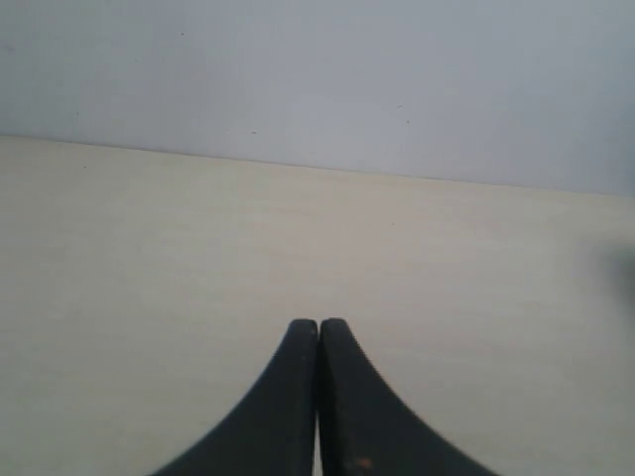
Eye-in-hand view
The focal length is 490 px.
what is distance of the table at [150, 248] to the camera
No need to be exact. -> ~19 in.
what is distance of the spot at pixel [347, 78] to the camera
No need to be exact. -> ~24 in.
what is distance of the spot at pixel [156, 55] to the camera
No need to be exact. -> ~24 in.
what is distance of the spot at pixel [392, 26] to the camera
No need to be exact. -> ~23 in.
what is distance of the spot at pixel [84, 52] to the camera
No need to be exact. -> ~24 in.
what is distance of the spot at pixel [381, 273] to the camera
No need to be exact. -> ~19 in.
